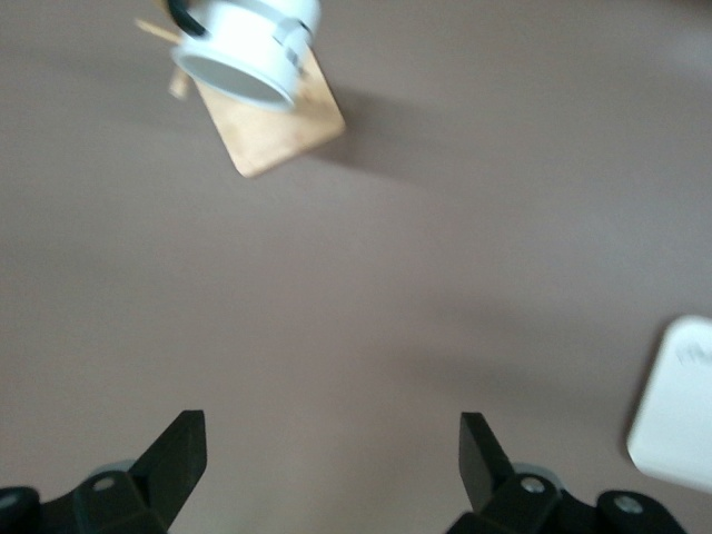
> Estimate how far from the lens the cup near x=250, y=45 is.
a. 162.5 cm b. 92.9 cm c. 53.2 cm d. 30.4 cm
d
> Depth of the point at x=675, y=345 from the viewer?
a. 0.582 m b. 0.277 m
a
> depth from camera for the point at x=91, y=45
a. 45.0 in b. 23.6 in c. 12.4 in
b
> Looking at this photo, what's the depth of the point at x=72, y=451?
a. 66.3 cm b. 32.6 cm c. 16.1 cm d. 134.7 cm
a
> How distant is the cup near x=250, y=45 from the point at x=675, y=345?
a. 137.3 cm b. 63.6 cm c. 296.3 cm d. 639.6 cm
b
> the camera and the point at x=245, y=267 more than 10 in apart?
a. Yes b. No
a
